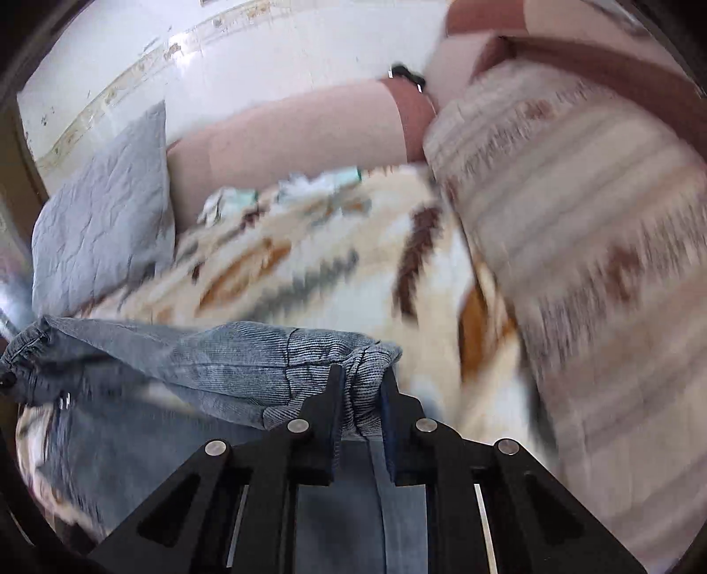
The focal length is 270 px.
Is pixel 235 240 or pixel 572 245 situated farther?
pixel 235 240

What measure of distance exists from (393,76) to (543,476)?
866mm

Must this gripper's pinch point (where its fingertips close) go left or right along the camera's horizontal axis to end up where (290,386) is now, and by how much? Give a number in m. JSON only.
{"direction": "left", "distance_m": 0.039}

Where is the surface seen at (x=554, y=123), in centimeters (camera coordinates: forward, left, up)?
(21.9, -24.8, 22.7)

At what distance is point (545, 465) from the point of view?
0.15 m

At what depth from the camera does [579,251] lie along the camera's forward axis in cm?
17.9

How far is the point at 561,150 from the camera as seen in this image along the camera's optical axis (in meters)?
0.21

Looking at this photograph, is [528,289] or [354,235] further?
[354,235]

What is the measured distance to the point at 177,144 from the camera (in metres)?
0.51

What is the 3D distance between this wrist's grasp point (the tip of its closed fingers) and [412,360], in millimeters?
137

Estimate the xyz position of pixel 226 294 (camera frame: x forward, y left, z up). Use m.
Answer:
(0.368, 0.195, 0.011)

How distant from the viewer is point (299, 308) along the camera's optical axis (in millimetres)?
330

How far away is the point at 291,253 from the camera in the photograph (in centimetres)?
40.2

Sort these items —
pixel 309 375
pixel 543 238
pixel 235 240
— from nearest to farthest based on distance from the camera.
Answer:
1. pixel 309 375
2. pixel 543 238
3. pixel 235 240

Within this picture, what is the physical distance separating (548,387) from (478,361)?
74 mm

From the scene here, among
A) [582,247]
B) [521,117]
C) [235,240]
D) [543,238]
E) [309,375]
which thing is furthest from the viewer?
[235,240]

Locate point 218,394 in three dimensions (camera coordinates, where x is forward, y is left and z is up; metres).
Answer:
(0.150, 0.089, -0.059)

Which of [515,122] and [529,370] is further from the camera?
[515,122]

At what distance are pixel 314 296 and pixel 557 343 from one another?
274mm

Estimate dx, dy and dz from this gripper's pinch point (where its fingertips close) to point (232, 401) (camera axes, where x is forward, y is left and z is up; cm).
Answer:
(1.8, 7.9, -2.4)

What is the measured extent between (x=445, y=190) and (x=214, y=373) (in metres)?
0.40

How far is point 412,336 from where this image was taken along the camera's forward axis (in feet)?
0.90

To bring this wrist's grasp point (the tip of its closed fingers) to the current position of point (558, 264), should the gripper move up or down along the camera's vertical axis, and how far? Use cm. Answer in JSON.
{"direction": "up", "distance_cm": 7.1}

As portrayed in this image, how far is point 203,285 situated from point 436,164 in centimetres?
44.6

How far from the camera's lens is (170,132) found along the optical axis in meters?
0.58

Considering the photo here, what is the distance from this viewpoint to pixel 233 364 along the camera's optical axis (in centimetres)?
15.1

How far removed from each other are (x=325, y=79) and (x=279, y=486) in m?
0.87
